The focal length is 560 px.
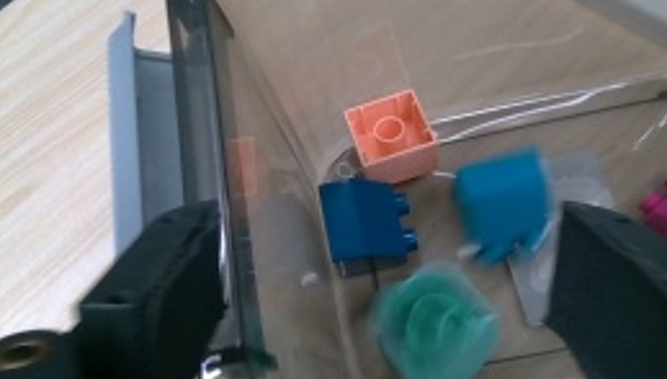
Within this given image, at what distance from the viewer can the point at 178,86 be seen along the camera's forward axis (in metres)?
0.138

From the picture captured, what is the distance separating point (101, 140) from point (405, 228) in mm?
160

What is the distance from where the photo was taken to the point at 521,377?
21.5 centimetres

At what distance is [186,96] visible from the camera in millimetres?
136

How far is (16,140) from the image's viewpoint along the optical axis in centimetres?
29.3

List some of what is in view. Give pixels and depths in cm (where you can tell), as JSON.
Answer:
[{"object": "orange brick", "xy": [390, 135], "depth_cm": 23.7}, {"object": "blurred teal-green block", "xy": [433, 333], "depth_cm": 20.6}, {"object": "clear smoky bin", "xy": [197, 73]}, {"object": "blurred blue block", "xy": [503, 199], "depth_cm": 22.1}, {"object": "dark blue brick", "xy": [364, 225], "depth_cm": 21.3}]

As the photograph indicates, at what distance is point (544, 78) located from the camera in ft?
0.870

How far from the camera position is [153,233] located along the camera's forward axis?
3.39 inches

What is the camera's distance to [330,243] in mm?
214

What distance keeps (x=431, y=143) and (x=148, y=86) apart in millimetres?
117

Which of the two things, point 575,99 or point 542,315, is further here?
point 575,99

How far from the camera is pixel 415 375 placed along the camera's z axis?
0.683 feet

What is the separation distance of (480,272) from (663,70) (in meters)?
0.130

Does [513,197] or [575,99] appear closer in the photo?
[513,197]

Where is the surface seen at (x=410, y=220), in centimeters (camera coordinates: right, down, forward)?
(3.4, 1.4, 24.5)

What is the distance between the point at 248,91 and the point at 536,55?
0.543 feet

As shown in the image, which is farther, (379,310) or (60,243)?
(60,243)

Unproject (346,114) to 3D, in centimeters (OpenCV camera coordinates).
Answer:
(0.6, -3.1, 23.9)
